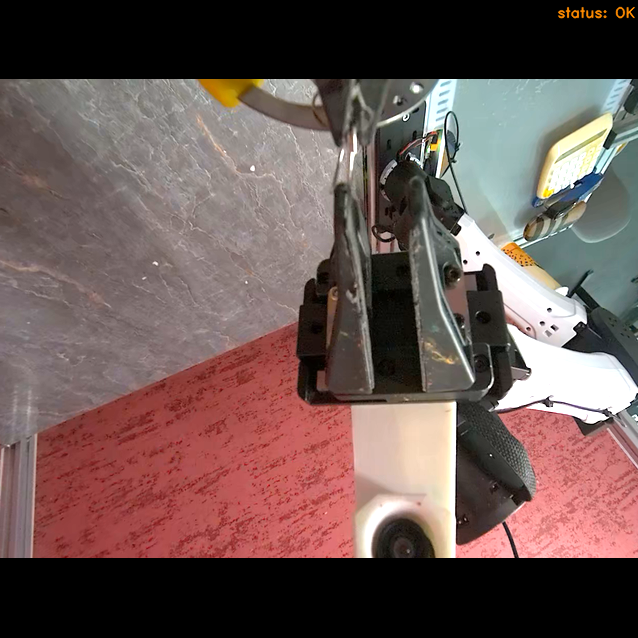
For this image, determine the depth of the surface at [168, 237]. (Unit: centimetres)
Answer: Around 48.0 centimetres.
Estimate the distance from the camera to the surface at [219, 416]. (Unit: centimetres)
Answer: The camera is 70.8 centimetres from the surface at [219, 416].
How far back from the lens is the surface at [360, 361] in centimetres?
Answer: I'd estimate 13.4 centimetres.
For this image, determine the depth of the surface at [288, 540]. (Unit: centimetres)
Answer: I'd say 57.9 centimetres.
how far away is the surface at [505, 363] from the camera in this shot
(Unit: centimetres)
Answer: Somewhere near 15.2 centimetres.
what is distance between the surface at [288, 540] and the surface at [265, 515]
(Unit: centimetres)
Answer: Somewhere around 5.5 centimetres.
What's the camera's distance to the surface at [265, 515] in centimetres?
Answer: Depth: 60.4 centimetres.
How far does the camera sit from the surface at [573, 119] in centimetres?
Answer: It's roughly 56.8 centimetres from the lens.
